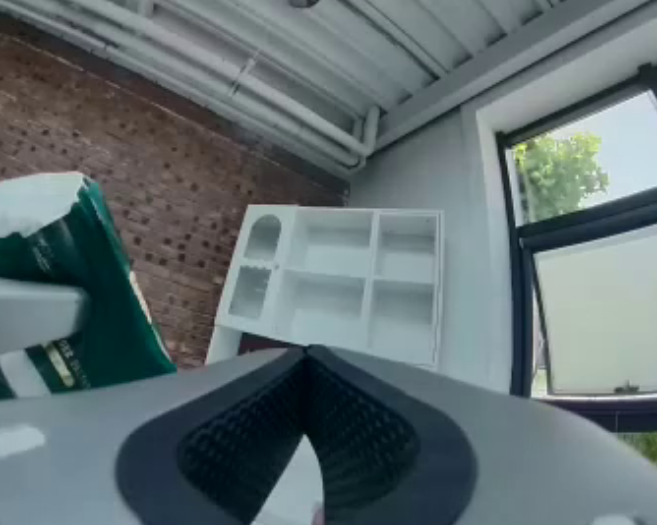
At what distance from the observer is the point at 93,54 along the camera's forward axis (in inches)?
48.05

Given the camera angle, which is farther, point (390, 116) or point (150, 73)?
point (390, 116)

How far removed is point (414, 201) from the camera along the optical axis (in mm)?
1710

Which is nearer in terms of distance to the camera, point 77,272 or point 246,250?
point 77,272

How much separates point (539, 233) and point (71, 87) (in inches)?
104.84

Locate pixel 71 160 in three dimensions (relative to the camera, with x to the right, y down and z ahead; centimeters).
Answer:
(-136.9, -48.6, 119.2)

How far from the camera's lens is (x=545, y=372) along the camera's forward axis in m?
1.287

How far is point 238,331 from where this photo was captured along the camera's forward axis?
62.35 inches

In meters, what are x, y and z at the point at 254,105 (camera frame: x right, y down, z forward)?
(-0.437, -0.927, 1.562)

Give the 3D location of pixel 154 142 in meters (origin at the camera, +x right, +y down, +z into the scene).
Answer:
(-1.023, -0.671, 1.467)

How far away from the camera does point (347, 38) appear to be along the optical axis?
4.600ft

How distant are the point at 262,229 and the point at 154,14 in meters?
1.594

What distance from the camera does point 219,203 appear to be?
5.537ft

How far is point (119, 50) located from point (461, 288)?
2270 millimetres

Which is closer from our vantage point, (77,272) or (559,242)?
(77,272)

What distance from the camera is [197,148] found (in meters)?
1.627

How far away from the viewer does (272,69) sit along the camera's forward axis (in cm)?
170.5

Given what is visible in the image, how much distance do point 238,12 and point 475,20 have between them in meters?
1.346

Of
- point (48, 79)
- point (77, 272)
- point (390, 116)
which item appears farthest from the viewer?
point (390, 116)

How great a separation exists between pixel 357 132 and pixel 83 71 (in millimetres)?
1896

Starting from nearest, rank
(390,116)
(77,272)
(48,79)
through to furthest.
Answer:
(77,272)
(48,79)
(390,116)

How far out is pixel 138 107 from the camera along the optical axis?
1.410 m

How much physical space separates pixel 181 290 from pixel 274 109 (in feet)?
3.945
